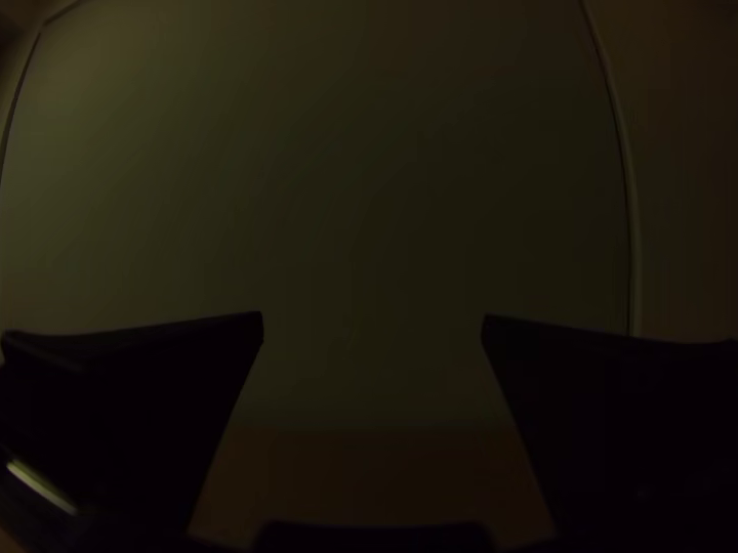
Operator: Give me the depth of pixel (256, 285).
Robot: ~24.1 in
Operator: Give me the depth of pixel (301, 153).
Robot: ~24.1 in
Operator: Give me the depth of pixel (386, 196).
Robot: ~23.8 in
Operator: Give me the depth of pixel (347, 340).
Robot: ~23.8 in
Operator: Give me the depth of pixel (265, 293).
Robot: ~24.1 in
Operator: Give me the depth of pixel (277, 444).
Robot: ~20.5 in
